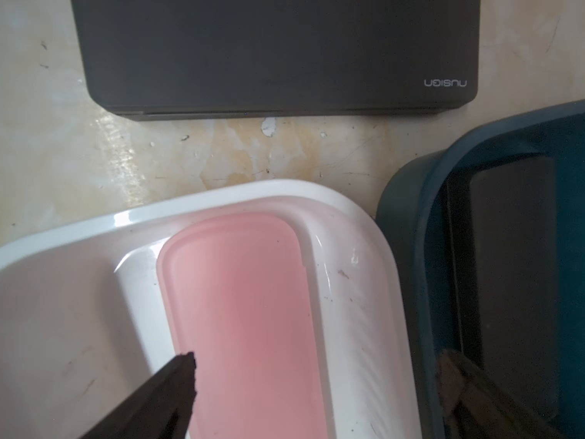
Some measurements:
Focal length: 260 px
Input: Distance, please: fingertips to the black case at column 513, row 260. (Unit: cm) A rough figure will do.
Output: 15 centimetres
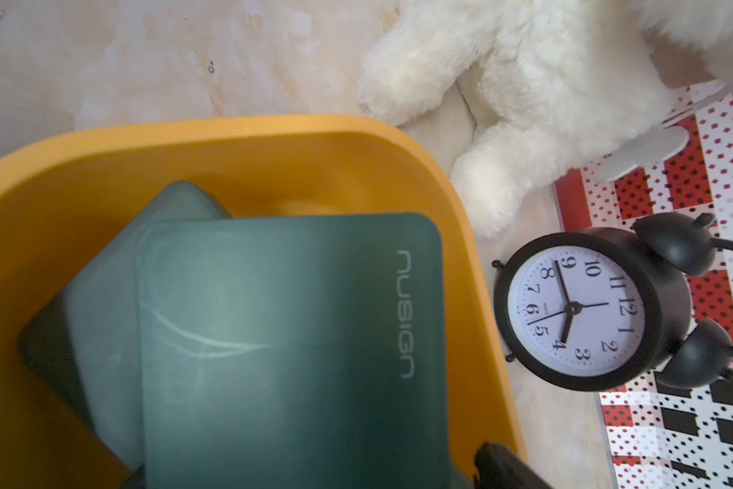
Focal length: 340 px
Input: Distance, please: fingertips to the yellow tub at column 204, row 132. (Unit: cm) A rough figure will do.
Output: 10 centimetres
